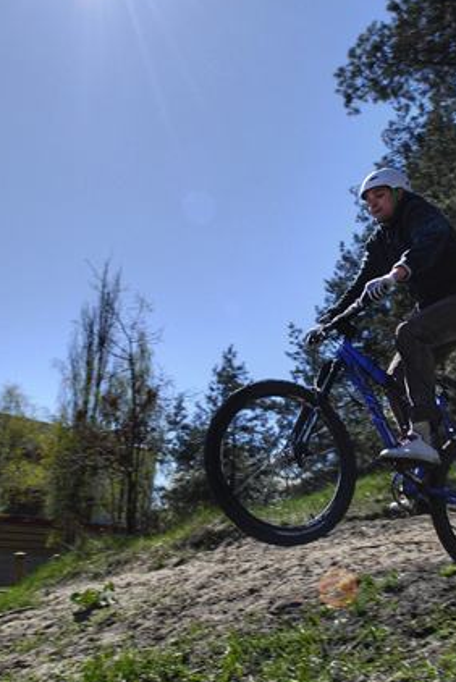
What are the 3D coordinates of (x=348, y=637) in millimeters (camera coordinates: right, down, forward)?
(785, 1937, 3567)

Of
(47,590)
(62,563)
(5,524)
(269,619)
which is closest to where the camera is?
(269,619)

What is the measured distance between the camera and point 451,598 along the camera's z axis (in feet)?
12.0

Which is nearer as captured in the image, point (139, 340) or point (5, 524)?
point (139, 340)

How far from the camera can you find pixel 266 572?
524cm

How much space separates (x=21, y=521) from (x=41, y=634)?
3172cm

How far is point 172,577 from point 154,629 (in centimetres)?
144

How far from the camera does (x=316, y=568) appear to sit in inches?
198

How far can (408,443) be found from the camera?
3399mm

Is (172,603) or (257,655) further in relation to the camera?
(172,603)

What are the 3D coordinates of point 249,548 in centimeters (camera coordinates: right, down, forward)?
(27, 251, 670)

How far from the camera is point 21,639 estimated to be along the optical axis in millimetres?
5184

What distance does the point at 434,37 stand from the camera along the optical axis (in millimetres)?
13185

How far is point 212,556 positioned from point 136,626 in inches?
84.4

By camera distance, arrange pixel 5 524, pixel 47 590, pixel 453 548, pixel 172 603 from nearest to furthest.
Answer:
pixel 453 548 < pixel 172 603 < pixel 47 590 < pixel 5 524

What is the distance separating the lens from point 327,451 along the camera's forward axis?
370cm

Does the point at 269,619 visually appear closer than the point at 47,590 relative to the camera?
Yes

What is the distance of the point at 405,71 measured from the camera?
14248mm

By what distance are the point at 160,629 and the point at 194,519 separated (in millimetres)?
3997

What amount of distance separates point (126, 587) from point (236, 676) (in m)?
2.89

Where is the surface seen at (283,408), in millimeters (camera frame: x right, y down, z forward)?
(366, 443, 3658)

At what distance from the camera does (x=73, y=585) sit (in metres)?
7.52

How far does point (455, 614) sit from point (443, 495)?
768 mm
